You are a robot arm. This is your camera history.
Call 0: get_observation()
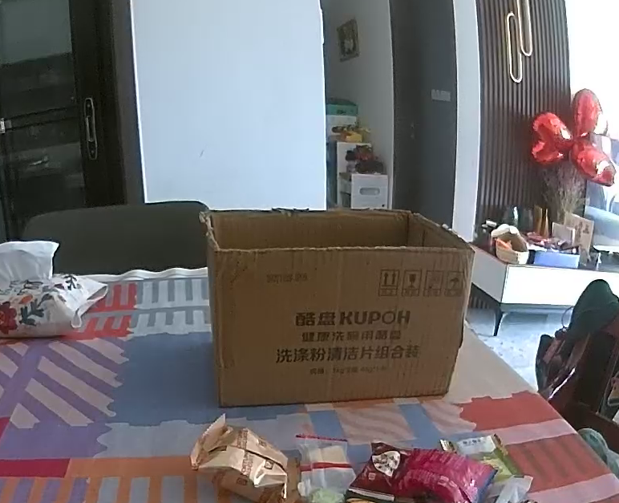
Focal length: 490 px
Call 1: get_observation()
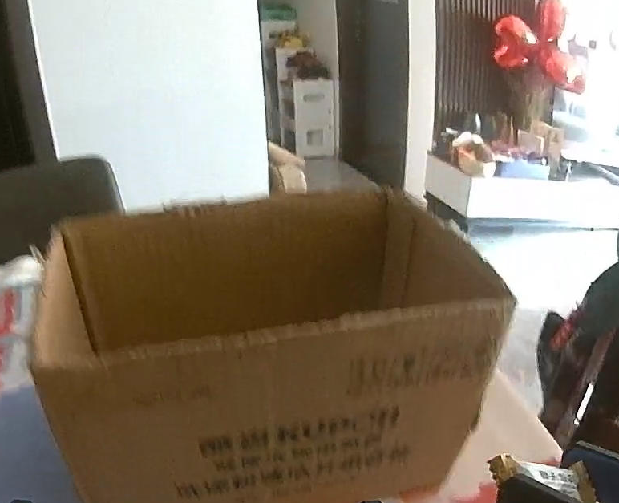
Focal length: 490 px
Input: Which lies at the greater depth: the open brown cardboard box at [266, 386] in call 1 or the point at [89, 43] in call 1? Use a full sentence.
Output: Of the open brown cardboard box at [266, 386] in call 1 and the point at [89, 43] in call 1, the camera is farther from the point at [89, 43] in call 1.
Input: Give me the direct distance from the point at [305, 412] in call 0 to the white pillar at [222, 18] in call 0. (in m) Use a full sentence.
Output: The 3D distance between the point at [305, 412] in call 0 and the white pillar at [222, 18] in call 0 comes to 1.37 meters.
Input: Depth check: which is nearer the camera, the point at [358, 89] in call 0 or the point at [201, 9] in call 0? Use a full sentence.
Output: Of the point at [201, 9] in call 0 and the point at [358, 89] in call 0, the one nearer the lens is the point at [201, 9] in call 0.
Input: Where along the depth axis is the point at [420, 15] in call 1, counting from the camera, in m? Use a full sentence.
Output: The distance from the camera to the point at [420, 15] in call 1 comes out to 2.33 meters.
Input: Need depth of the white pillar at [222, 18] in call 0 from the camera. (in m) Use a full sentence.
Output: In camera coordinates, the white pillar at [222, 18] in call 0 has a depth of 1.44 meters.
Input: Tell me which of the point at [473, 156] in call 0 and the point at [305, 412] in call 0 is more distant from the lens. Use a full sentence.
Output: Given the point at [473, 156] in call 0 and the point at [305, 412] in call 0, the farther one from the lens is the point at [473, 156] in call 0.
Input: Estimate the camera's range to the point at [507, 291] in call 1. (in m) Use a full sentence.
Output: The scene depth at the point at [507, 291] in call 1 is 0.24 meters.
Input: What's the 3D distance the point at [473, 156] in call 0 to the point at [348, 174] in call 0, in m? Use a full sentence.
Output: The distance from the point at [473, 156] in call 0 to the point at [348, 174] in call 0 is 1.44 meters.
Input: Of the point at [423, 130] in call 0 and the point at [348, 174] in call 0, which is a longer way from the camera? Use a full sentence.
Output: Of the point at [423, 130] in call 0 and the point at [348, 174] in call 0, the one with the larger depth is the point at [348, 174] in call 0.
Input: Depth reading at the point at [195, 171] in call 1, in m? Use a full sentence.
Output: Relative to the camera, the point at [195, 171] in call 1 sits at a depth of 1.39 meters.
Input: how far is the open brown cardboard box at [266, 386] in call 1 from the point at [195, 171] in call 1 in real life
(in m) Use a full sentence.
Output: The open brown cardboard box at [266, 386] in call 1 lies at a distance from the point at [195, 171] in call 1 of about 1.26 meters.
